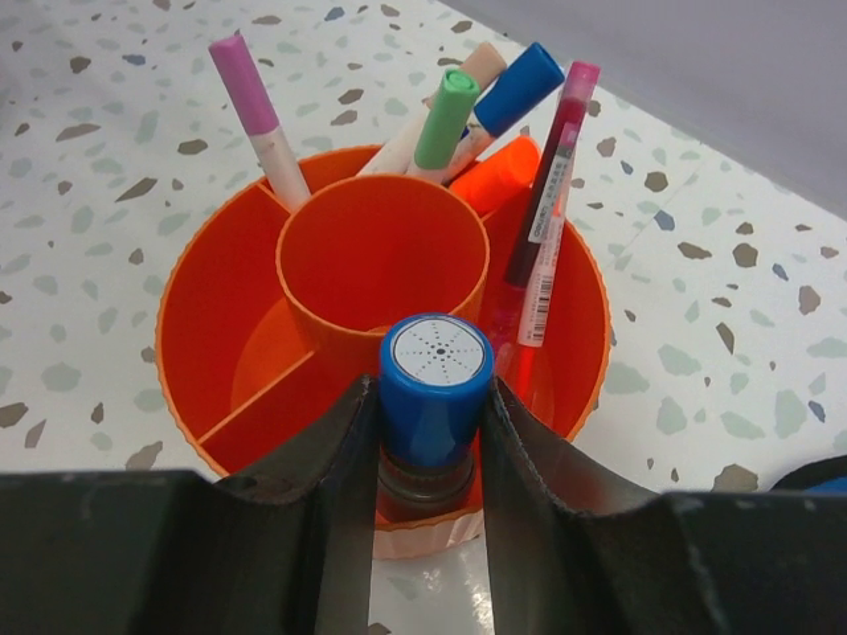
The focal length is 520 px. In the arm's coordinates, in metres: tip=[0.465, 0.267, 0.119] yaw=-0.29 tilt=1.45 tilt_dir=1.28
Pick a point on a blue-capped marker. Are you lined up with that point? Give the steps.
Blue-capped marker: at (437, 377)
Where the gripper would land, going straight down: (429, 388)
Error right in the picture ≈ 0.001 m
Error up in the picture ≈ -0.014 m, ignoring height (the point only appears above the landing spot because of the viewpoint)
Picture right, in the arm's axes = (cos(yaw), sin(yaw)) = (cos(-0.29), sin(-0.29)) = (0.958, -0.286)
Picture up, in the arm's axes = (-sin(yaw), cos(yaw)) = (0.286, 0.958)
Move = error right × picture right + error up × picture up = 0.001 × (0.958, -0.286) + (-0.014) × (0.286, 0.958) = (-0.003, -0.014) m
Target = tip + move = (0.465, 0.267) + (-0.003, -0.014) = (0.462, 0.253) m
Distance to move = √((-0.003)² + (-0.014)²) = 0.014 m
Lined up (within 0.02 m)? 0.014 < 0.02, so yes
